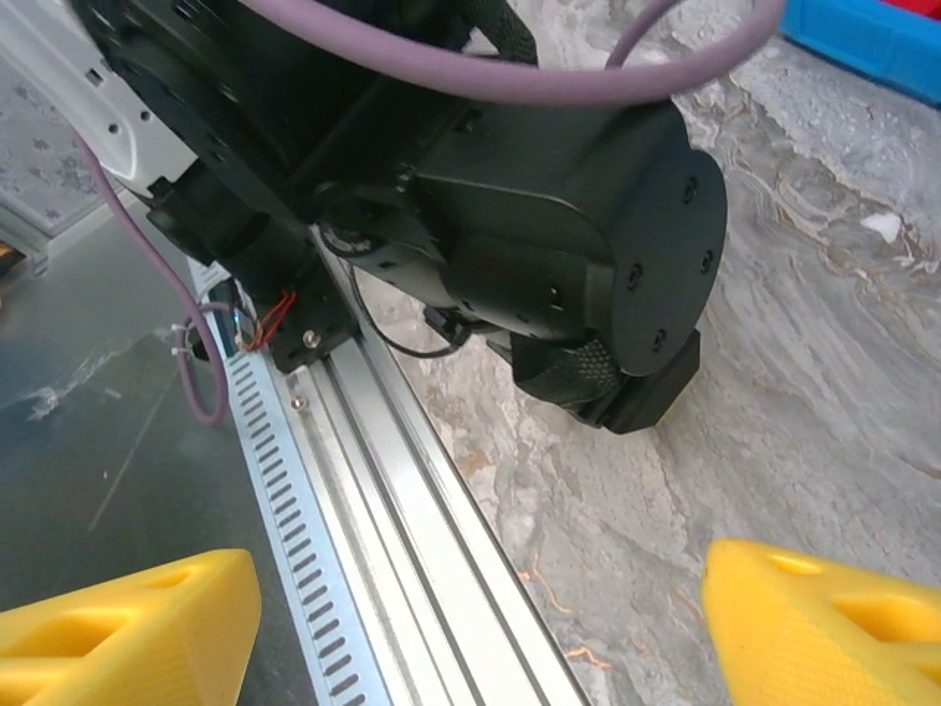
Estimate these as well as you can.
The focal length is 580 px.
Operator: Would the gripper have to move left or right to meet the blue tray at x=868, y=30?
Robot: Pretty sure it's right.
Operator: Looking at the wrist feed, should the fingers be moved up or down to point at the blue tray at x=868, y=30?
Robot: I'd say up.
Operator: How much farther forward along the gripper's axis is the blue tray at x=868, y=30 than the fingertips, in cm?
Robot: Looks like 32.4 centimetres.
